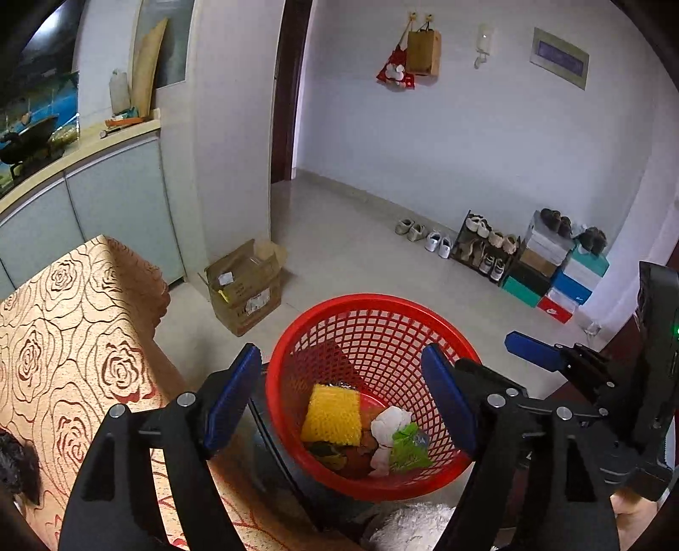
In this photo, of the surface at x=500, y=191 and the red basket at x=322, y=309, the one closer to the camera is the red basket at x=322, y=309.
Seen from the camera, the surface at x=548, y=332 lies at a depth of 46.6 inches.
As the crow flies, the red basket at x=322, y=309 to the surface at x=500, y=191 is 64.4 inches.
From the look of it, the surface at x=464, y=150 is 54.0 inches from the camera.
The surface at x=506, y=201 has a depth from the camera of 54.0 inches.
From the look of it, the surface at x=488, y=94 is 42.0 inches from the camera.
Measured point to point, the surface at x=252, y=148 and the surface at x=548, y=332 are 69.8 inches apart.
Looking through the camera, the surface at x=178, y=186 is about 28.9 inches away.
